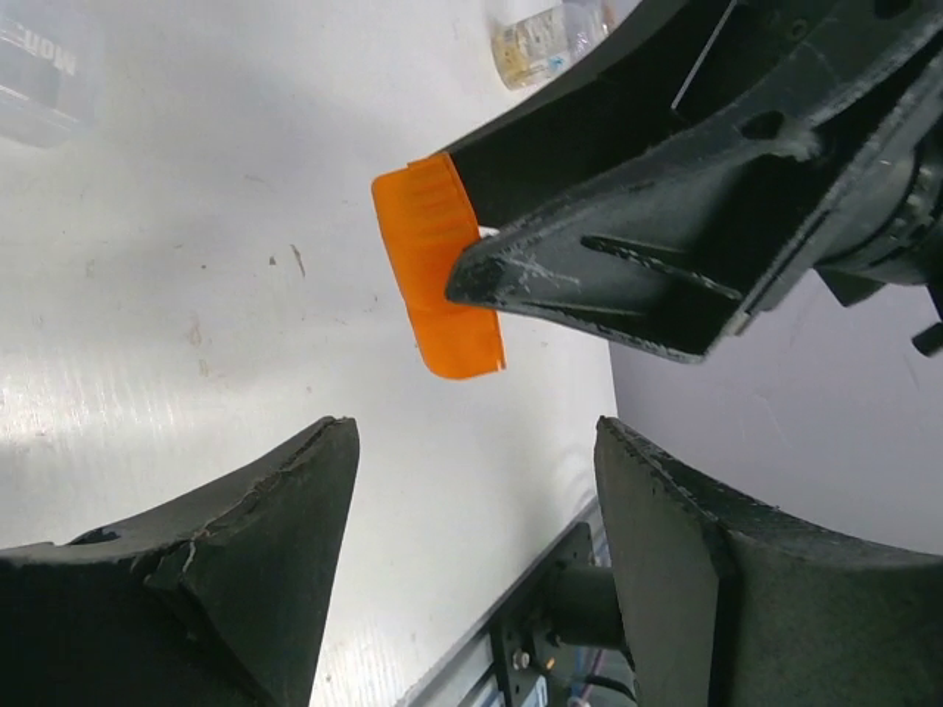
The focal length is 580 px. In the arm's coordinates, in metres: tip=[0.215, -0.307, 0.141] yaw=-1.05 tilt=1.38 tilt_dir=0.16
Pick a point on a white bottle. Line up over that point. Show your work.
White bottle: at (541, 44)
Where the gripper would land: (170, 453)
Error right in the image ≈ 0.227 m
Error up in the image ≈ 0.359 m
Image right, in the arm's axes = (cos(yaw), sin(yaw)) = (cos(-1.05), sin(-1.05)) = (0.498, -0.867)
Image up, in the arm's axes = (-sin(yaw), cos(yaw)) = (0.867, 0.498)
Move = error right × image right + error up × image up = 0.227 × (0.498, -0.867) + 0.359 × (0.867, 0.498) = (0.424, -0.018) m
New position = tip + move = (0.215, -0.307) + (0.424, -0.018) = (0.639, -0.325) m
Length of the move = √(0.424² + (-0.018)²) = 0.424 m
Lined up before moving (within 0.02 m)? 0.424 ≥ 0.02, so no
